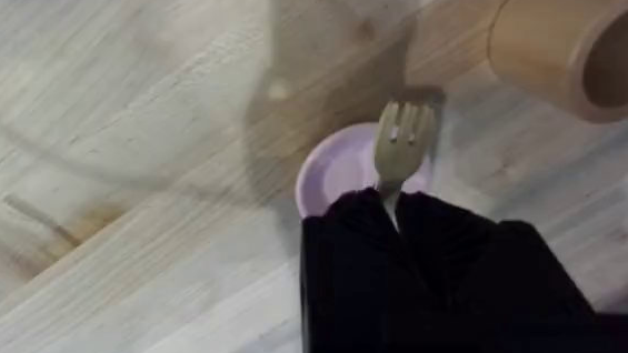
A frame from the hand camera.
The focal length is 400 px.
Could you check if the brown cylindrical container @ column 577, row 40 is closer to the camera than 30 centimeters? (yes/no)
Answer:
Yes.
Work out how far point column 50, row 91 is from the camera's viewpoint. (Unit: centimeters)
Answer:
Estimated at 18.5 centimeters.
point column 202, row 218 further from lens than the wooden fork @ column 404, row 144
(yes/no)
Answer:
Yes.
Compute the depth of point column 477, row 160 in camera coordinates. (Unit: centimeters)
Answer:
Close to 25.4 centimeters.
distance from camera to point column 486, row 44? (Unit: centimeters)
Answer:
I'd say 21.7 centimeters.
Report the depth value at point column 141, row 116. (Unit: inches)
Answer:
7.9 inches or so.
